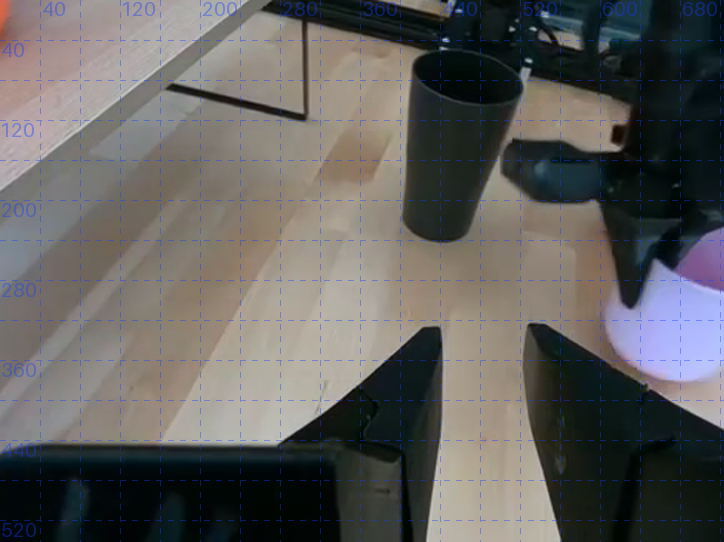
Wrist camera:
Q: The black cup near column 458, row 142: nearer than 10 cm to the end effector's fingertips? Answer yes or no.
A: No
